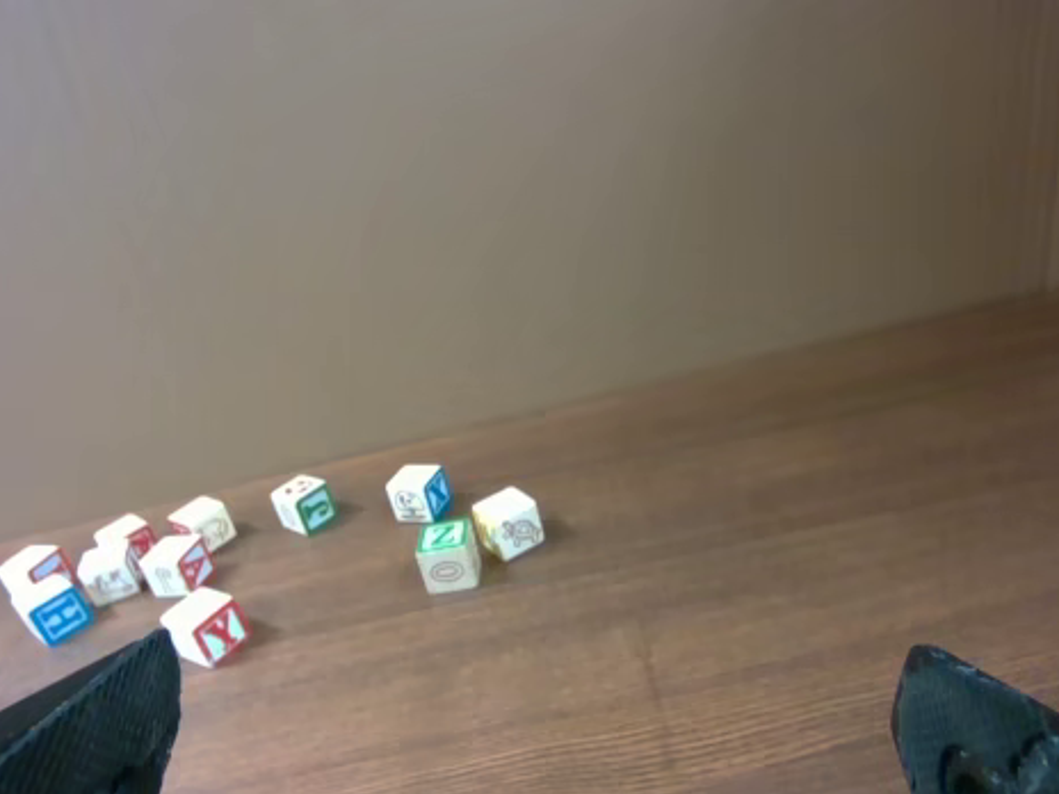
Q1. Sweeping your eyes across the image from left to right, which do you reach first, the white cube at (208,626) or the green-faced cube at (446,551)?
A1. the white cube

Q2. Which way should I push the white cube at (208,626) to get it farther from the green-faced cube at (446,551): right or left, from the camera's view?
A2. left

